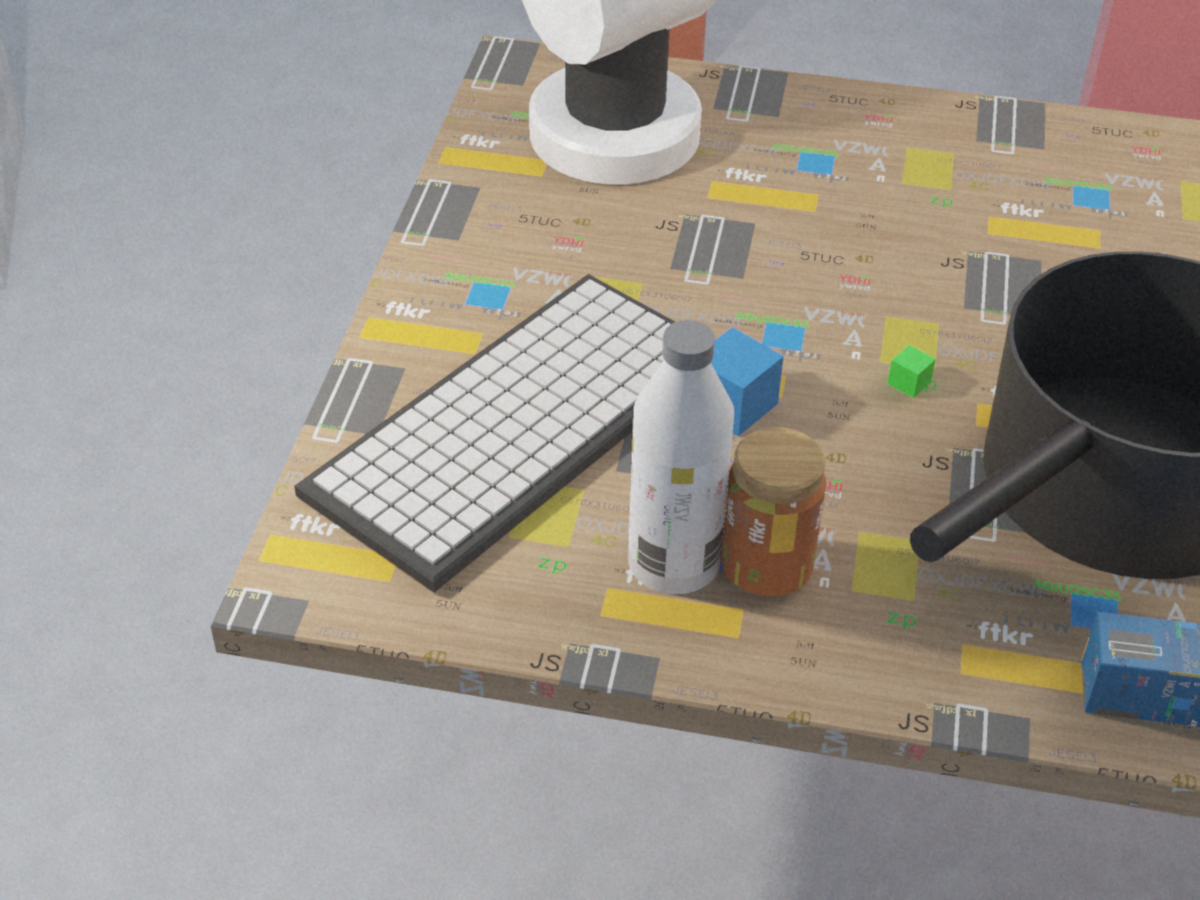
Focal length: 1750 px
- Say the depth of the surface at x=1033, y=145. [m]
- Roughly 1.48 m.
- Distance from camera: which is greater, the cube at x=747, y=376 or the bottle at x=680, y=465?
- Farther: the cube
- Any idea how far the surface at x=895, y=746 is from the cube at x=747, y=376? [m]
- 0.29 m
- Find the distance between the jar at x=773, y=511 and the camera. [m]
- Roughly 1.06 m from the viewpoint.
- In this image, which is closer: the surface at x=930, y=894 or the surface at x=830, y=441?
- The surface at x=830, y=441.
- The surface at x=623, y=73 further away than the surface at x=895, y=746?
- Yes
- What distance is there between the jar at x=773, y=511 and the bottle at x=680, y=465? [m]
- They're about 0.07 m apart.
- Camera-to-surface at x=408, y=449 range? [m]
- 1.19 m, roughly.
